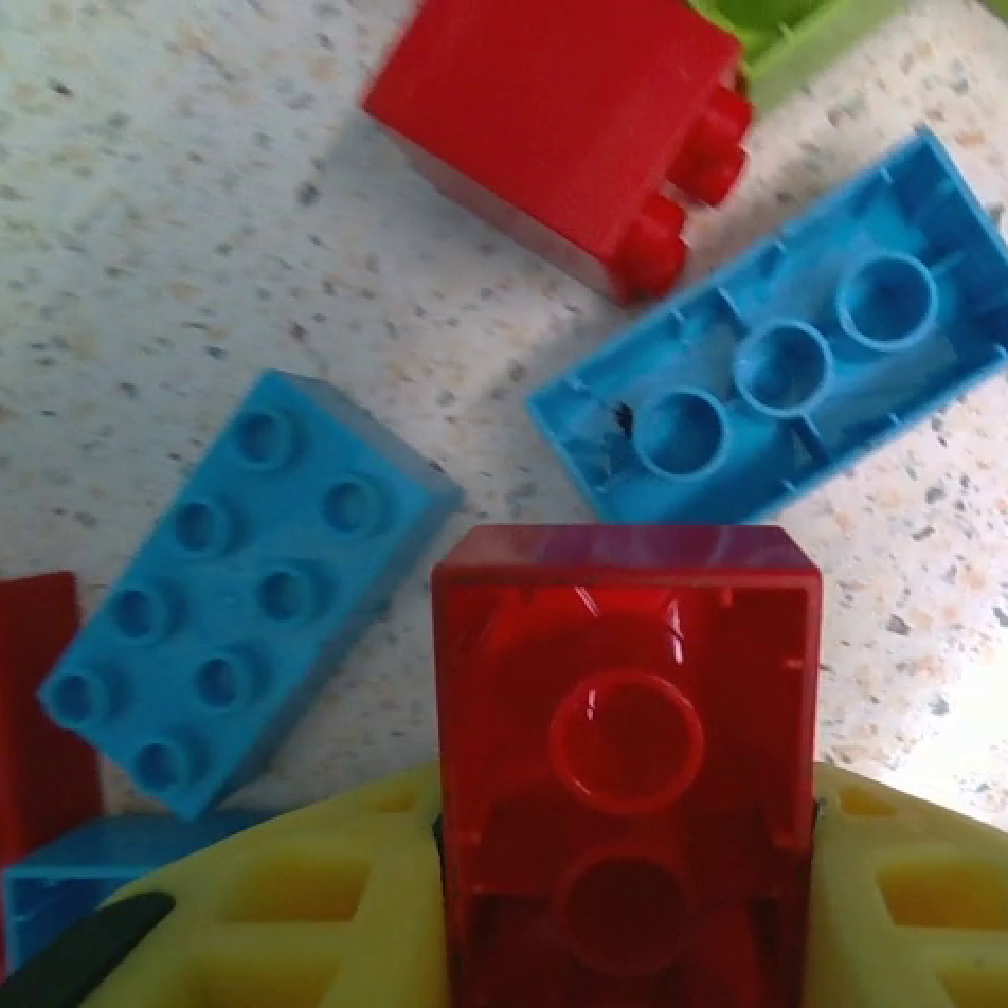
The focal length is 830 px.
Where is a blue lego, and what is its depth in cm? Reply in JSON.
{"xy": [886, 301], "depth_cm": 11.6}
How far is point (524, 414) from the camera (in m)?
0.135
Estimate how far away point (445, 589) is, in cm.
7.0
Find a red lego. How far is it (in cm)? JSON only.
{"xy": [15, 774], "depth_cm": 12.8}
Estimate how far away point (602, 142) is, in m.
0.102
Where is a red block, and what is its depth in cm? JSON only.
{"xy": [627, 668], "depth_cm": 7.0}
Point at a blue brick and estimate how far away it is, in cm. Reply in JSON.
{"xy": [62, 879], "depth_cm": 12.2}
